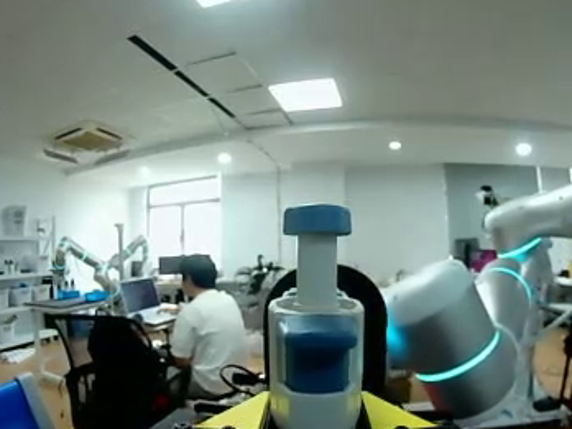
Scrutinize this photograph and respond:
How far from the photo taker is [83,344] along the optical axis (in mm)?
1208

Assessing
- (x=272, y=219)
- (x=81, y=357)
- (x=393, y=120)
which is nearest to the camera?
(x=81, y=357)

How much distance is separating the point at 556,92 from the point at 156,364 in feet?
12.370

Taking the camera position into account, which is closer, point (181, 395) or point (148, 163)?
point (181, 395)

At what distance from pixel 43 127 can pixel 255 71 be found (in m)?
2.473

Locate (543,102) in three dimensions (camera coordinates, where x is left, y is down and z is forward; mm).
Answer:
(-2565, -1266, 2738)

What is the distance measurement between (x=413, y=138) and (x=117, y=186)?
16.681ft

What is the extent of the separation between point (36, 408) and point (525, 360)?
258.0 centimetres

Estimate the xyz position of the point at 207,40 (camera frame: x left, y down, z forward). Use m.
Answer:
(0.563, -1.250, 2.222)

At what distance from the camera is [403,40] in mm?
2212

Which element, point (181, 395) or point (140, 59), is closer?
point (181, 395)

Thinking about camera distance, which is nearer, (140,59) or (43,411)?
(43,411)

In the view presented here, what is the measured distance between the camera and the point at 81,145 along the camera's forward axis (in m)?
3.856

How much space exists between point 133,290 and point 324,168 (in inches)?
152.58

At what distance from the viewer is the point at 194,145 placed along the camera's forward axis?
4265 mm

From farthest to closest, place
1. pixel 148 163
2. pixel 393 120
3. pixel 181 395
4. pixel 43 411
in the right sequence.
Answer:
pixel 148 163 → pixel 393 120 → pixel 181 395 → pixel 43 411

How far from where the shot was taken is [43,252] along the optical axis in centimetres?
414.7

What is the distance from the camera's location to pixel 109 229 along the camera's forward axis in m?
5.660

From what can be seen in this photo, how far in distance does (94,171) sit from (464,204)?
18.922 feet

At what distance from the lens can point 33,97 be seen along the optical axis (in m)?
2.460

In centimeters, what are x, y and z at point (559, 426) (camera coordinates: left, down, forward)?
(-173.0, 127.8, 138.2)

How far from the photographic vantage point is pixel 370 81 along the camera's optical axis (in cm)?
291.6

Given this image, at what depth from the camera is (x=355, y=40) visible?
2.284m
